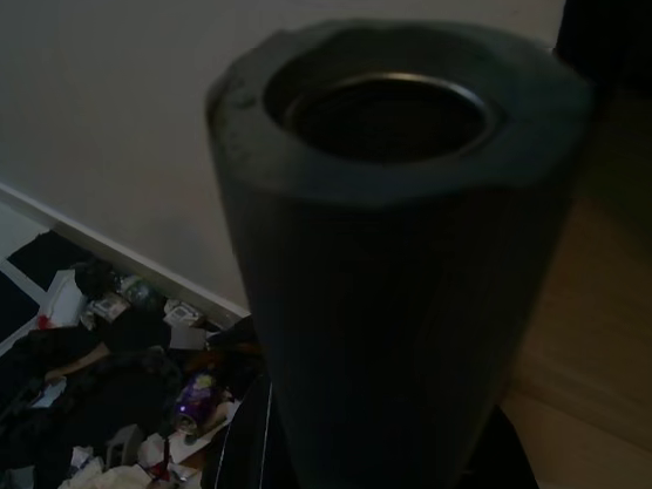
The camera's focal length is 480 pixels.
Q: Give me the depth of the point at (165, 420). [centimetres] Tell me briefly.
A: Depth: 51.8 cm.
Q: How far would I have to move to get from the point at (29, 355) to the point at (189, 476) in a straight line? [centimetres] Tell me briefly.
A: ~27.6 cm
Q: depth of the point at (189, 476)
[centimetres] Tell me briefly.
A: Its depth is about 48.6 cm.
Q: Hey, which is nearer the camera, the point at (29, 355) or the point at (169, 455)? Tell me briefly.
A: The nearer one is the point at (169, 455).
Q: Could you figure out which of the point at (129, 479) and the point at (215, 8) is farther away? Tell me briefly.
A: The point at (129, 479) is the farther one.
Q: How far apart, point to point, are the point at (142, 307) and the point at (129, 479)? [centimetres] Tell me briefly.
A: 24.3 cm or so.
